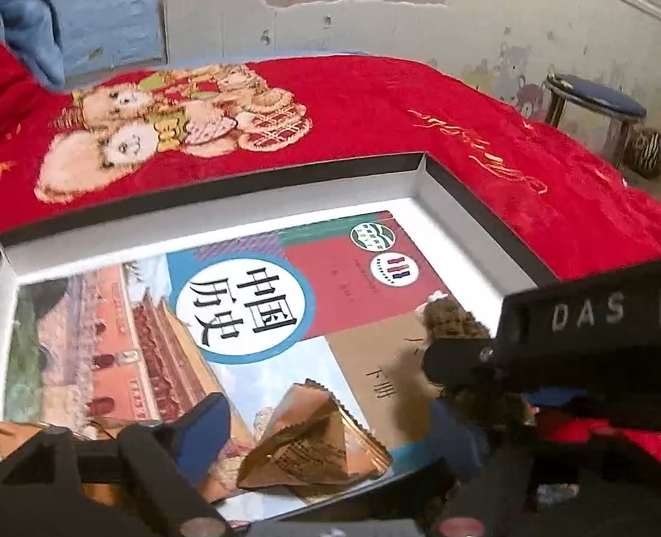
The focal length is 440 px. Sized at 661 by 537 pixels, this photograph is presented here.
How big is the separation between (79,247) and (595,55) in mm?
1799

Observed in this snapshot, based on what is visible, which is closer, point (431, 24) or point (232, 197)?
point (232, 197)

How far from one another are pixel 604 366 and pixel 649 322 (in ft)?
0.051

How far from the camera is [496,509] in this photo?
0.205ft

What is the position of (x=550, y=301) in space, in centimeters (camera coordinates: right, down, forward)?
(5.3, 0.7, 9.7)

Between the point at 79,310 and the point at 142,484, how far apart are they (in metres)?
0.198

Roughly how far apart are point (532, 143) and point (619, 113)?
668 millimetres

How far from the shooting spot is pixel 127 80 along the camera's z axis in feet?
1.775

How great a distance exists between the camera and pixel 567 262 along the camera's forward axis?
0.294m

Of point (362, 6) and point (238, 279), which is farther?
point (362, 6)

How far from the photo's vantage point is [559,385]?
95mm

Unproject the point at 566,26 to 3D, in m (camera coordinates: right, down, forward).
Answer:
(0.809, -0.852, 1.208)

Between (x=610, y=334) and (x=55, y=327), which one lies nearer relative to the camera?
(x=610, y=334)

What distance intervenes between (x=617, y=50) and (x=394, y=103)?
5.137 feet

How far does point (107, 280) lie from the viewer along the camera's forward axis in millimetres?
252

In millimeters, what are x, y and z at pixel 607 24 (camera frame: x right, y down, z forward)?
(1058, -964, 1270)

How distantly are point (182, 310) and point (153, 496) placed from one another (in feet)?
0.597

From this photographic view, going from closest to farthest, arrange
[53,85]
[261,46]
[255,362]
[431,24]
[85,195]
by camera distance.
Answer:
[255,362] < [85,195] < [53,85] < [261,46] < [431,24]

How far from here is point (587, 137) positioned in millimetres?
1588

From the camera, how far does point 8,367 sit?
0.642 ft

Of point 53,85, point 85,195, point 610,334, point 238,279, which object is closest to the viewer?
point 610,334

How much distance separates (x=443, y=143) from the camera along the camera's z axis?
423 millimetres

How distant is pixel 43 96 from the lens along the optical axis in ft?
1.664
